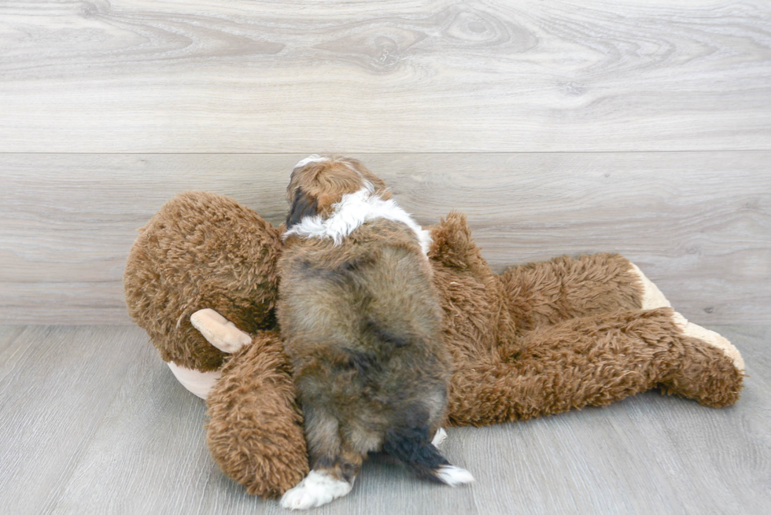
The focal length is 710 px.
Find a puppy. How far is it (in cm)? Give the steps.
Pixel: (359, 331)
Edge pixels: (340, 158), (352, 485)
Size in pixels = √((352 - 340)² + (485 - 158)²) = 327 px
Real size ≈ 28.5 cm
Distance from the camera = focal length · real size / size in pixels = 710 · 28.5 / 327 = 61.9 cm
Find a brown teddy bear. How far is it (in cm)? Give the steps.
Pixel: (482, 333)
Edge pixels: (133, 314), (737, 352)
Size in pixels = √((737 - 133)² + (352 - 314)²) = 605 px
Real size ≈ 58.9 cm
Distance from the camera = focal length · real size / size in pixels = 710 · 58.9 / 605 = 69.1 cm
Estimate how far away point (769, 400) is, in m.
0.738
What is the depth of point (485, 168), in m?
0.790
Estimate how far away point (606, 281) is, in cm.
79.8
